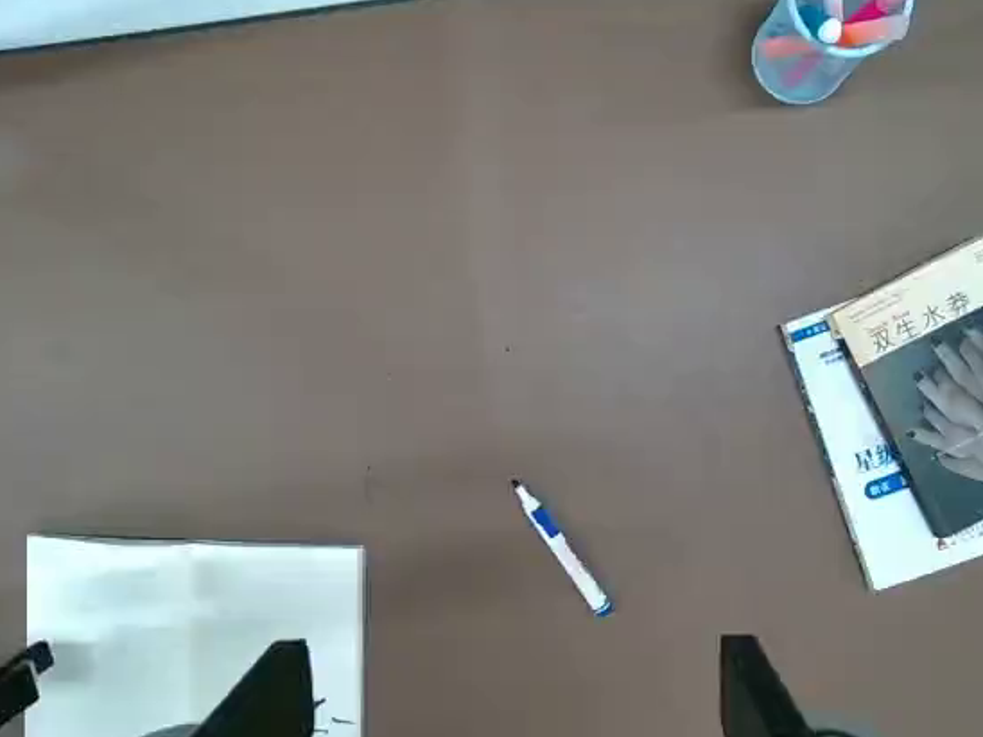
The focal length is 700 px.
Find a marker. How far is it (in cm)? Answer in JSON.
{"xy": [562, 549], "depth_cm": 58.3}
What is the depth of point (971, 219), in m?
0.585
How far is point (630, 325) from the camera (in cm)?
58.9
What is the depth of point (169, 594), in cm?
58.3
